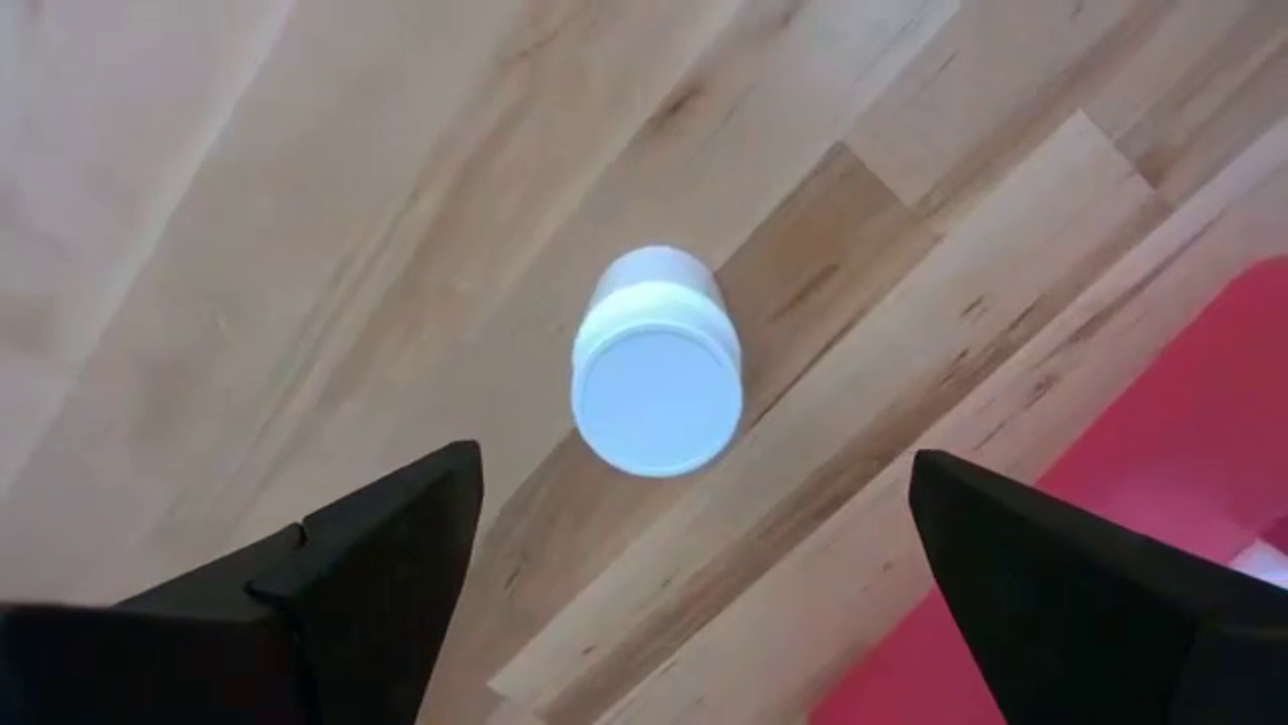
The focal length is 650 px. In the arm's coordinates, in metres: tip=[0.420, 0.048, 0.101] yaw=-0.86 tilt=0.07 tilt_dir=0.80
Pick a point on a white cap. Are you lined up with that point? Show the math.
White cap: pixel (655, 349)
Where the gripper would land: (698, 422)
Gap right in the image ≈ -0.009 m
Gap up in the image ≈ 0.016 m
Image right, in the arm's axes = (cos(yaw), sin(yaw)) = (cos(-0.86), sin(-0.86)) = (0.652, -0.758)
Image up, in the arm's axes = (-sin(yaw), cos(yaw)) = (0.758, 0.652)
Move = gap right * image right + gap up * image up = -0.009 * (0.652, -0.758) + 0.016 * (0.758, 0.652) = (0.006, 0.017) m
Target = tip + move = (0.420, 0.048) + (0.006, 0.017) = (0.426, 0.065) m
Length of the move = sqrt(0.006^2 + 0.017^2) = 0.018 m
Lined up (within 0.02 m)? 0.018 < 0.02, so yes
